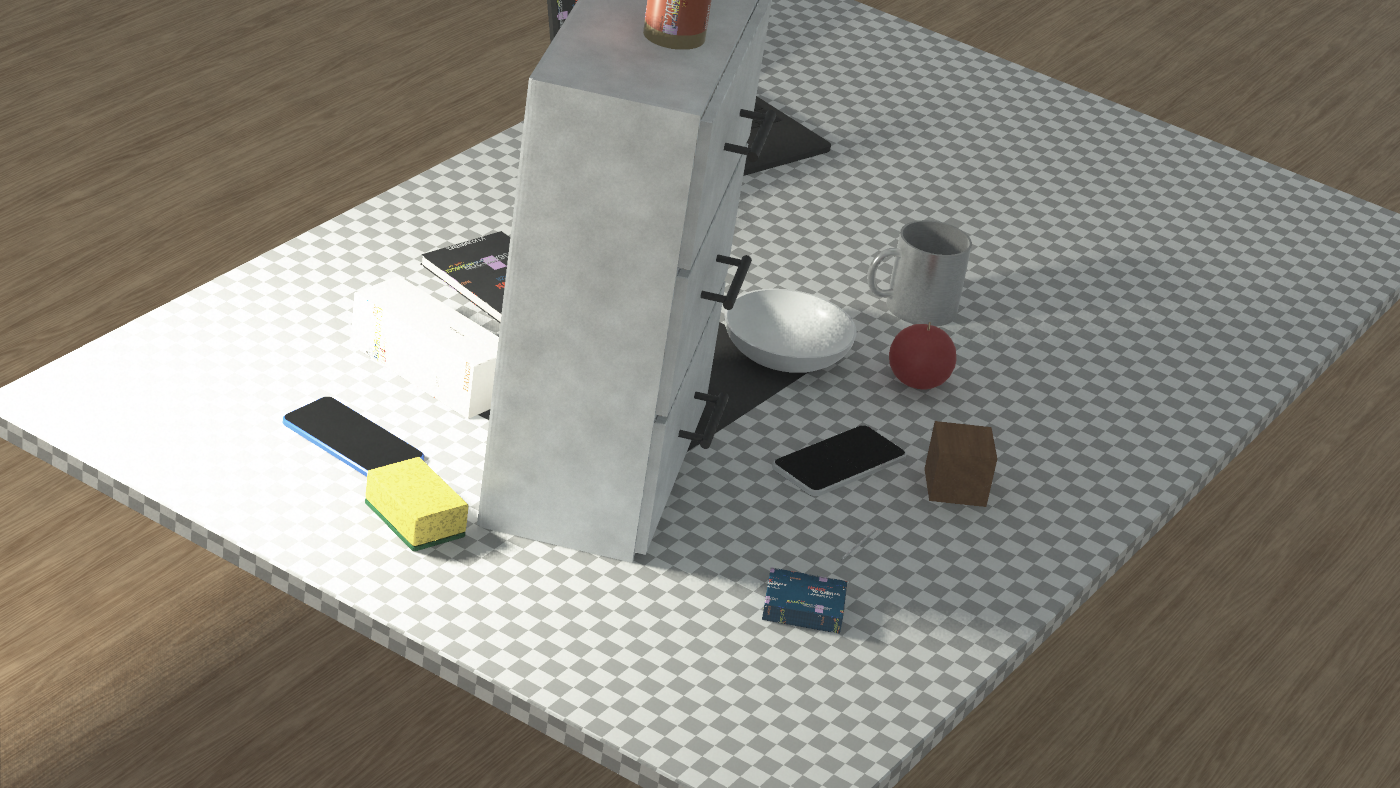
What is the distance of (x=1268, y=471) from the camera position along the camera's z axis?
446.8cm

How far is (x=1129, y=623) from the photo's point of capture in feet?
13.332

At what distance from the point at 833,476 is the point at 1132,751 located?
3.059 feet

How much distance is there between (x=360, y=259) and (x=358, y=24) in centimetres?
211.7

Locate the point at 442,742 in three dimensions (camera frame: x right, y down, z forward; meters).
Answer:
(-0.329, 0.445, 3.630)

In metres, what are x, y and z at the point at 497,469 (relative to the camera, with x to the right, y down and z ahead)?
(-0.206, 0.077, 2.886)

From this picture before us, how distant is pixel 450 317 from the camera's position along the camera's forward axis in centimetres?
313.9

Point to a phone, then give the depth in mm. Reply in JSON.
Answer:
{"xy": [839, 460], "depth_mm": 3114}

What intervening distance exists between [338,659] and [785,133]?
35.91 inches

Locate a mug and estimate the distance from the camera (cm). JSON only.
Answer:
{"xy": [925, 272], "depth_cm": 337.0}

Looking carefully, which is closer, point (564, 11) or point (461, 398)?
point (461, 398)

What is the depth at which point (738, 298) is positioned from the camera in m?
3.315

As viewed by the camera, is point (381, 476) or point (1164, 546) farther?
point (1164, 546)

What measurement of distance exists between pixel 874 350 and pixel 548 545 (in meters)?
0.595

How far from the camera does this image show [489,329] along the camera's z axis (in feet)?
10.706

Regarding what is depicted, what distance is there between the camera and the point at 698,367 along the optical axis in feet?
9.878

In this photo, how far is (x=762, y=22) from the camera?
2.876m

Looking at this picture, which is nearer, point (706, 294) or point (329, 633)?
point (706, 294)

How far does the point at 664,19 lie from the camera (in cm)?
274.5
